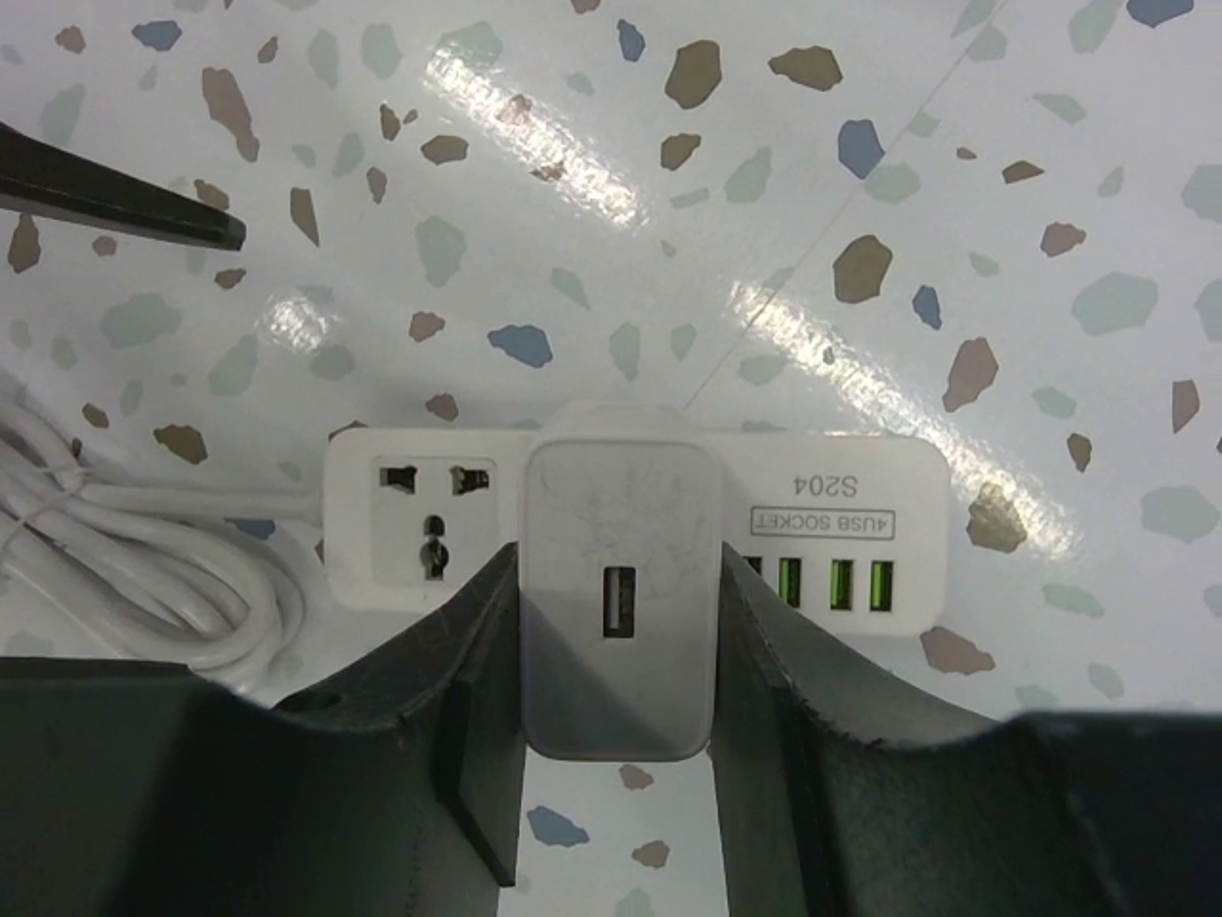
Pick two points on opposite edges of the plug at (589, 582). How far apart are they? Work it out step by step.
True span ~ 3.1 cm
Edge pixels: (520, 582), (718, 582)
Span in the image = 718 - 520 = 198 px
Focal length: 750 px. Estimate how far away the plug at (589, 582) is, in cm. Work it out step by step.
Distance from the camera = focal length * true span / span in the image = 750 * 3.1 / 198 = 11.7 cm
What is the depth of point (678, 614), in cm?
11.7
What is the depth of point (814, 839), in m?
0.062
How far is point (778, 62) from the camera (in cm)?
20.3
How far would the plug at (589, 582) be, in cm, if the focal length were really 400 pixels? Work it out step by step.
Distance from the camera = focal length * true span / span in the image = 400 * 3.1 / 198 = 6.3 cm
